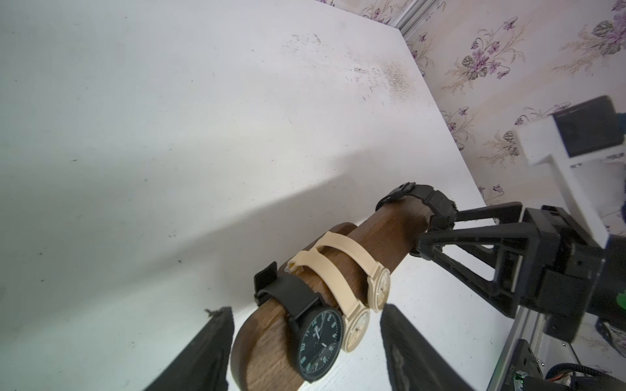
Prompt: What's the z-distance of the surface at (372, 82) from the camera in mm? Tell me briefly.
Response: Estimated at 450 millimetres.

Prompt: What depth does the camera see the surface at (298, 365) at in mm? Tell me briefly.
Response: 127 millimetres from the camera.

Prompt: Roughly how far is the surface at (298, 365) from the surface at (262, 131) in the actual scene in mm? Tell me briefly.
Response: Estimated: 227 millimetres.

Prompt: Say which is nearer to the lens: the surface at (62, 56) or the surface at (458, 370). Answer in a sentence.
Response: The surface at (62, 56) sits closer.

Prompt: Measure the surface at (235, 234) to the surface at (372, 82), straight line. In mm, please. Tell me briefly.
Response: Around 397 millimetres, point to point.

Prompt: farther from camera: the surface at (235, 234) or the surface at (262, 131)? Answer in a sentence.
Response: I think the surface at (262, 131).

